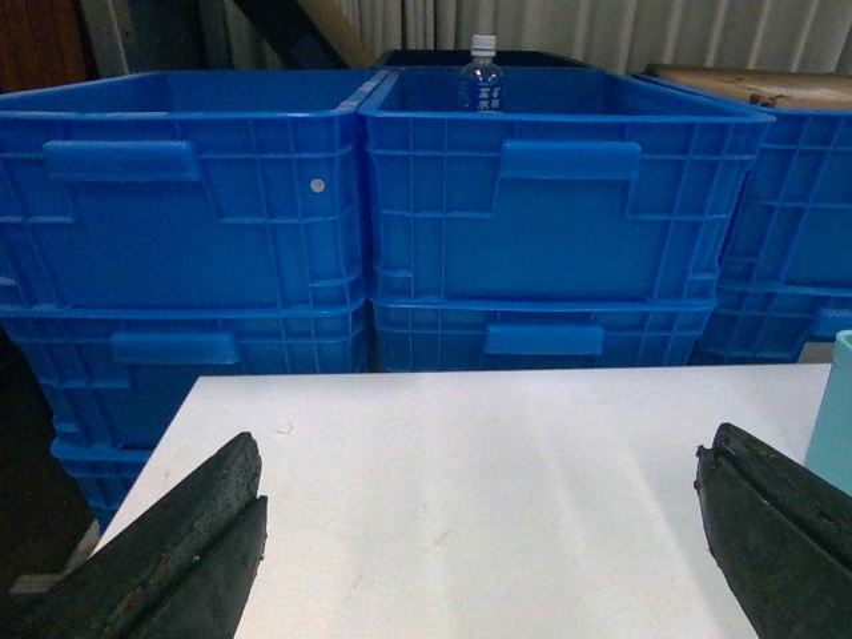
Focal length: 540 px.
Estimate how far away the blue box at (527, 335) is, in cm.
50.8
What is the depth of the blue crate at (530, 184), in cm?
43.9
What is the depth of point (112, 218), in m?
0.407
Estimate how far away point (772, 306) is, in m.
0.520
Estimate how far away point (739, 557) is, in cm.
8.7
